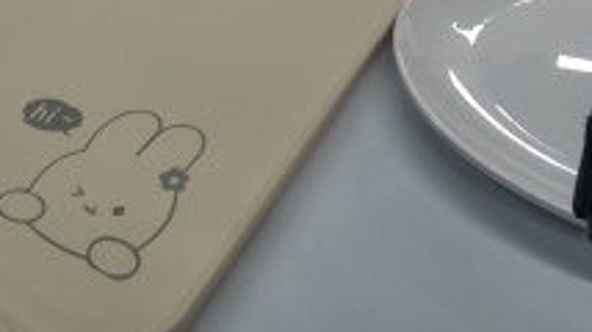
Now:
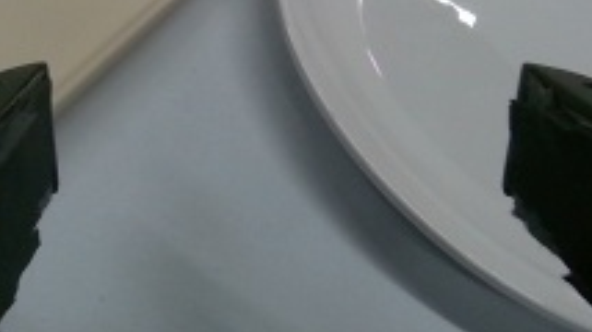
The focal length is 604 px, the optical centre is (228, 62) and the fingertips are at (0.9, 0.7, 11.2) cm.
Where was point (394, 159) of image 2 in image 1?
[538, 179]
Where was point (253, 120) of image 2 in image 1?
[415, 180]
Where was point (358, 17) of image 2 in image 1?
[480, 86]
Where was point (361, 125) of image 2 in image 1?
[501, 161]
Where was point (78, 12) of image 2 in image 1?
[267, 137]
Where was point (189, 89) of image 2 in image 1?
[360, 170]
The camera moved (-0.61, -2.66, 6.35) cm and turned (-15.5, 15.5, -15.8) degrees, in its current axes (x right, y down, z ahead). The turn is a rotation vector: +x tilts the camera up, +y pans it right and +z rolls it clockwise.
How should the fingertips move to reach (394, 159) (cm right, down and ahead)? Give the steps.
In image 1: (538, 179)
Lens distortion: small
Without the rotation = (538, 179) rotated by (15.5, -15.5, 15.8) degrees = (332, 62)
Shift in y = 62 − 159 = -97 px
Pixels from centre = 62 − 62 = 0 px
Depth = (focal length × move down − pixels from centre × move ahead) ÷ shift = (604 × (-2.66) − 0 × 6.35) ÷ (-97) = (-1606.64 − 0) ÷ (-97) = -1606.64 ÷ (-97) = 16.6 cm
Right of the camera = (x − centre x) × depth ÷ focal length = (394 − 228) × 16.6 ÷ 604 = 4.6 cm
Down from the camera = (y − centre y) × depth ÷ focal length = (159 − 62) × 16.6 ÷ 604 = 2.7 cm
From the fingertips = (right, down, depth) − fingertips = (4.6, 2.7, 16.6) − (0.9, 0.7, 11.2) = (3.7, 2.0, 5.4) cm
Would closing now pinch that exact spot? no
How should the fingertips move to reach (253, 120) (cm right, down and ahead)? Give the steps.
In image 1: (415, 180)
Lens distortion: small
Without the rotation = (415, 180) rotated by (15.5, -15.5, 15.8) degrees = (230, 36)
Shift in y = 36 − 120 = -84 px
Pixels from centre = 36 − 62 = -26 px
Depth = (focal length × move down − pixels from centre × move ahead) ÷ shift = (604 × (-2.66) − (-26) × 6.35) ÷ (-84) = (-1606.64 − (-165.1)) ÷ (-84) = -1441.54 ÷ (-84) = 17.2 cm
Right of the camera = (x − centre x) × depth ÷ focal length = (253 − 228) × 17.2 ÷ 604 = 0.7 cm
Down from the camera = (y − centre y) × depth ÷ focal length = (120 − 62) × 17.2 ÷ 604 = 1.7 cm
From the fingertips = (right, down, depth) − fingertips = (0.7, 1.7, 17.2) − (0.9, 0.7, 11.2) = (-0.2, 1.0, 6.0) cm
Would closing now pinch that exact spot? no
